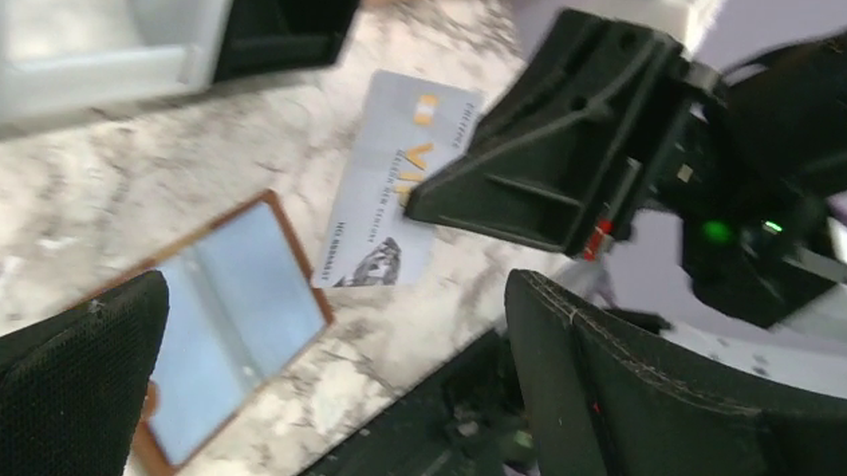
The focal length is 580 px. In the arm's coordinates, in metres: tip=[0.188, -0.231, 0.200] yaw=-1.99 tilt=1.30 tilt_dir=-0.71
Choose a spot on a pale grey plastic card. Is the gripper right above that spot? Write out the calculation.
Pale grey plastic card: pixel (394, 196)
Where the gripper would land: (53, 333)
Gap right in the picture ≈ 0.059 m
Gap up in the picture ≈ 0.045 m
Picture right, in the arm's axes = (cos(yaw), sin(yaw)) = (cos(-1.99), sin(-1.99)) = (-0.407, -0.913)
Picture up, in the arm's axes = (-sin(yaw), cos(yaw)) = (0.913, -0.407)
Move = gap right * picture right + gap up * picture up = 0.059 * (-0.407, -0.913) + 0.045 * (0.913, -0.407) = (0.017, -0.072) m
New position = tip + move = (0.188, -0.231) + (0.017, -0.072) = (0.205, -0.303) m
Length of the move = sqrt(0.017^2 + (-0.072)^2) = 0.074 m
Lined up (within 0.02 m)? 0.074 >= 0.02, so no
